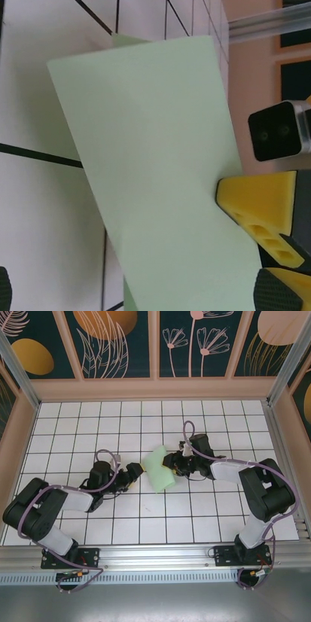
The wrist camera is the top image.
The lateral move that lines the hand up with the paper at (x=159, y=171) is 0.6 inches right.
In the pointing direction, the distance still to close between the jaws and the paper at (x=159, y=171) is 2.5 inches.
